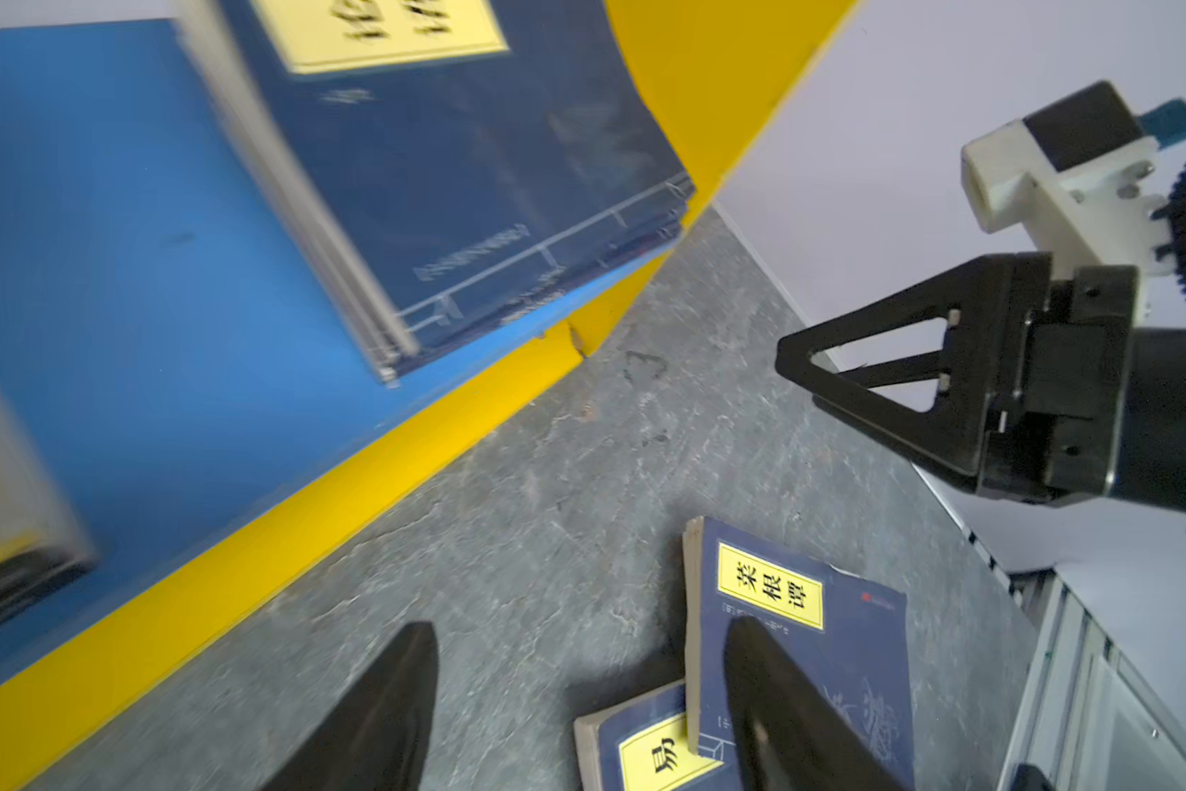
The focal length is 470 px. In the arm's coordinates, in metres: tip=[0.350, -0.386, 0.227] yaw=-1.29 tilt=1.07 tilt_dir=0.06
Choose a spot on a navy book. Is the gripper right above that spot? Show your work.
Navy book: pixel (641, 765)
Going straight down, the gripper lands at: (427, 685)
Offset right in the picture ~ 0.117 m
Offset up in the picture ~ -0.036 m
Picture right, in the arm's axes = (cos(yaw), sin(yaw)) = (cos(-1.29), sin(-1.29)) = (0.277, -0.961)
Picture up, in the arm's axes = (-sin(yaw), cos(yaw)) = (0.961, 0.277)
Move = offset right * picture right + offset up * picture up = 0.117 * (0.277, -0.961) + (-0.036) * (0.961, 0.277) = (-0.002, -0.122) m
Target = tip + move = (0.350, -0.386) + (-0.002, -0.122) = (0.348, -0.508) m
Distance to move = sqrt((-0.002)**2 + (-0.122)**2) = 0.122 m
Lined up (within 0.02 m)? 0.122 >= 0.02, so no
